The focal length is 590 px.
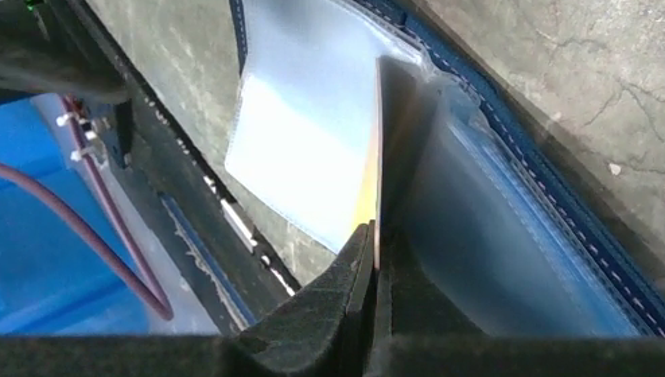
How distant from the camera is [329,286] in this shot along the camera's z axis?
0.102 m

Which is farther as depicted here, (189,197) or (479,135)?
(189,197)

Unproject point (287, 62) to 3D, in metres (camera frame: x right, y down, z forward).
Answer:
(-0.012, -0.036, 0.166)

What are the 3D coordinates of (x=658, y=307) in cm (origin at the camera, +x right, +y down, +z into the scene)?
(6.1, 2.2, 10.2)

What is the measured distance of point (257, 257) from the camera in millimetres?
278

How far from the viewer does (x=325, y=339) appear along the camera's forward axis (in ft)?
0.253

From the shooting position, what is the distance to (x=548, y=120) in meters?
0.113

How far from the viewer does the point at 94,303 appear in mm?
505

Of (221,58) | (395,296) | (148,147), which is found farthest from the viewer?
(148,147)

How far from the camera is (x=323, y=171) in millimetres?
179

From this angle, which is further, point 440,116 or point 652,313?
point 440,116

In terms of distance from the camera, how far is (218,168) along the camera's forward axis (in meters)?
0.278

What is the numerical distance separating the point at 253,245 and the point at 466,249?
16.0cm

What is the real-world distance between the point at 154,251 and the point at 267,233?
202 mm

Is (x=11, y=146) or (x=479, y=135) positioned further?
(x=11, y=146)

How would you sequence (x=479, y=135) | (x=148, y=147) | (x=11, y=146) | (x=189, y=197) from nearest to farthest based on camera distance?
(x=479, y=135), (x=189, y=197), (x=148, y=147), (x=11, y=146)

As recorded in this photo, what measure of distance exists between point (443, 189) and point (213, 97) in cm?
14.7

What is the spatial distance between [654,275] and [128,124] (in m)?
0.318

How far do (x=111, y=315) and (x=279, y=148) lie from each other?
403 millimetres

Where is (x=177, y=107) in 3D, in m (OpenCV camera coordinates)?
(-0.075, -0.040, 0.295)

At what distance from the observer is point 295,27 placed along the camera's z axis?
0.157 meters

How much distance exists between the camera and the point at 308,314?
88 mm

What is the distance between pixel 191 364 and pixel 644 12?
0.291ft
